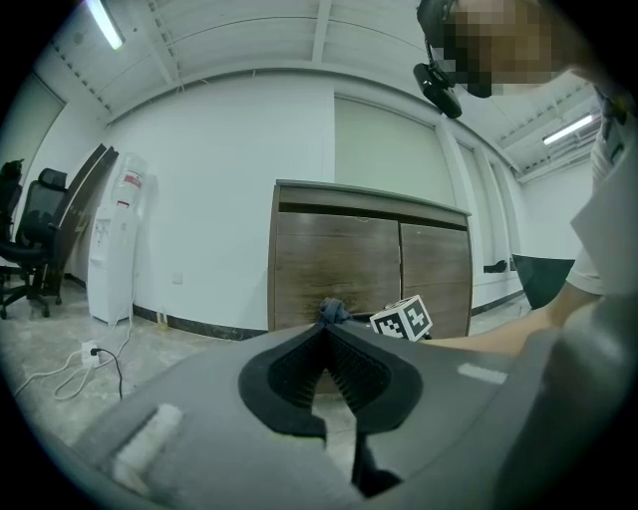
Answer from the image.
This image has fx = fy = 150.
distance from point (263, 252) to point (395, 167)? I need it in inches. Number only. 57.9
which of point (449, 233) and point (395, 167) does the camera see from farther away point (395, 167)
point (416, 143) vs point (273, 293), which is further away point (416, 143)
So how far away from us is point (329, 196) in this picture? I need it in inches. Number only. 15.9
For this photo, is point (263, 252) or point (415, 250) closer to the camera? point (415, 250)
